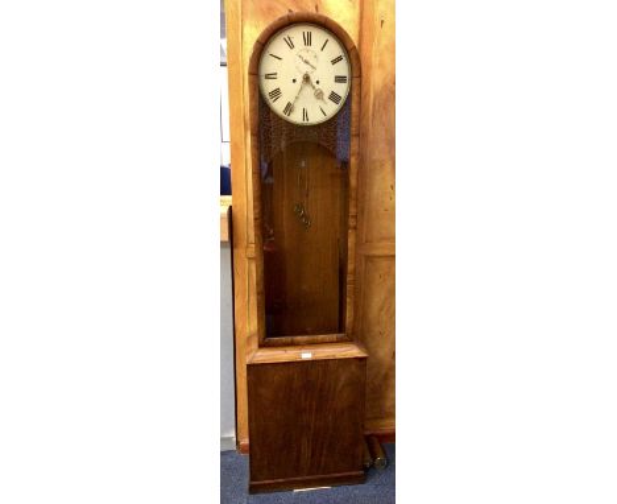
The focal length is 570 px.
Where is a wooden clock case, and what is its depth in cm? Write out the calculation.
Position in the image: (318, 356)
Edges: (302, 487), (306, 12)
Size in pixels = sqrt((306 - 302)**2 + (487 - 12)**2) = 475 px
Physical size ~ 190.0 cm
Depth = focal length * physical size / size in pixels = 570 * 190.0 / 475 = 228.0 cm
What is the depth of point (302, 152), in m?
2.202
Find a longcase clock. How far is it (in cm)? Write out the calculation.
Position in the image: (306, 259)
Edges: (306, 13), (306, 484)
Size in pixels = 484 - 13 = 471 px
Physical size ~ 186.8 cm
Depth = focal length * physical size / size in pixels = 570 * 186.8 / 471 = 226.1 cm
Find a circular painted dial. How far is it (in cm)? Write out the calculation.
Position in the image: (305, 74)
Edges: (298, 23), (311, 124)
Size in pixels = sqrt((311 - 298)**2 + (124 - 23)**2) = 102 px
Physical size ~ 38.4 cm
Depth = focal length * physical size / size in pixels = 570 * 38.4 / 102 = 214.6 cm
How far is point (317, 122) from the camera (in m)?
2.160
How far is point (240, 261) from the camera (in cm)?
247.5
